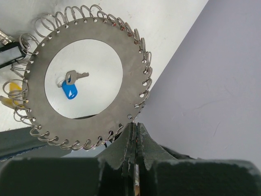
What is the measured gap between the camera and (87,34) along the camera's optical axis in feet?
0.67

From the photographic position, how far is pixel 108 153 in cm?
7.6

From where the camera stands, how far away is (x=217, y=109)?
0.53 m

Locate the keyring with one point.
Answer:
(85, 36)

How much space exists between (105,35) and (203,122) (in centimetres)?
46.7

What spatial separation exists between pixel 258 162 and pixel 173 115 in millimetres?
281

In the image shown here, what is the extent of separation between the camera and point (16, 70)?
0.693 feet

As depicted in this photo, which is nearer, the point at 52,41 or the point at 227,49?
the point at 52,41

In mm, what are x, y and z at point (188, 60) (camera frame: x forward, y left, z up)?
(567, -189, 122)

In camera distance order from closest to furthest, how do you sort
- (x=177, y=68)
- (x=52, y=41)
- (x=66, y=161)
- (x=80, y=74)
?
(x=66, y=161)
(x=52, y=41)
(x=80, y=74)
(x=177, y=68)

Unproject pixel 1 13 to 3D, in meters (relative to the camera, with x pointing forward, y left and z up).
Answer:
(0.165, 0.117, 0.077)

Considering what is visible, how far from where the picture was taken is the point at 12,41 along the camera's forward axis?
0.19m

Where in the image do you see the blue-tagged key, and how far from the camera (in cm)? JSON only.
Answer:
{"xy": [70, 86], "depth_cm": 31.0}

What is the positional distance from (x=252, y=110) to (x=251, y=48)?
0.561 ft

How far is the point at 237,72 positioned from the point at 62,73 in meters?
0.47

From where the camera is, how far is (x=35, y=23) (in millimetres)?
195

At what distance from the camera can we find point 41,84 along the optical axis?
7.57 inches

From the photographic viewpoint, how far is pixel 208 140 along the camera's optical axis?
0.55m

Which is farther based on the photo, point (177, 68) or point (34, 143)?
point (177, 68)

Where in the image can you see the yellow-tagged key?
(13, 91)
